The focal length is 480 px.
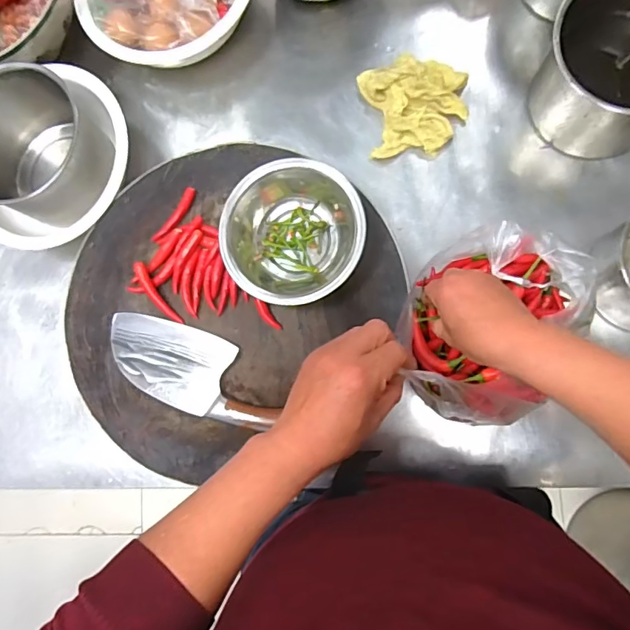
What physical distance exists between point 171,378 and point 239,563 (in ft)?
0.880

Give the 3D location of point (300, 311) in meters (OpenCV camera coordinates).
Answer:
(-0.017, -0.003, 0.560)

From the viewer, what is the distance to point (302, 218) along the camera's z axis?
0.571 metres

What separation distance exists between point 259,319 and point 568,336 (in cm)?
32.0

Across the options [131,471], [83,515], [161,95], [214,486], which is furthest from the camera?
[83,515]

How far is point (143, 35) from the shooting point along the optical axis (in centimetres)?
63.1

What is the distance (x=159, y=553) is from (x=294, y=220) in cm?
38.8

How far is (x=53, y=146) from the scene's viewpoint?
0.678 metres

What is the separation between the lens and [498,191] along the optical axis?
2.091ft

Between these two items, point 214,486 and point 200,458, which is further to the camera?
point 200,458

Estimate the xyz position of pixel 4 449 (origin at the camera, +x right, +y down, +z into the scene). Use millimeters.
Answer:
(-426, 186, 636)

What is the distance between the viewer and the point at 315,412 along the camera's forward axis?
1.193ft

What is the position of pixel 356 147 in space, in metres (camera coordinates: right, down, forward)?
(0.055, -0.227, 0.666)

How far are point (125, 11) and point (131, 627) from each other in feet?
2.298

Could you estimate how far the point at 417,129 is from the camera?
0.642m

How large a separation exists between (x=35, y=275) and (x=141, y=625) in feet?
1.813

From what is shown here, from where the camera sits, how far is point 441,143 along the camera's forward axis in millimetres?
643

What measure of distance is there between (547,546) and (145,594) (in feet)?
0.877

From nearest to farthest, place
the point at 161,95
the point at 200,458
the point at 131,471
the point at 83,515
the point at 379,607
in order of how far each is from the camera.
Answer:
the point at 379,607 < the point at 200,458 < the point at 131,471 < the point at 161,95 < the point at 83,515

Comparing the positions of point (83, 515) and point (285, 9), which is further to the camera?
point (83, 515)

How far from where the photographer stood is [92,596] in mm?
290

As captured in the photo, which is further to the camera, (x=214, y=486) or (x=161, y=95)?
(x=161, y=95)

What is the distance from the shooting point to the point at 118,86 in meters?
0.712
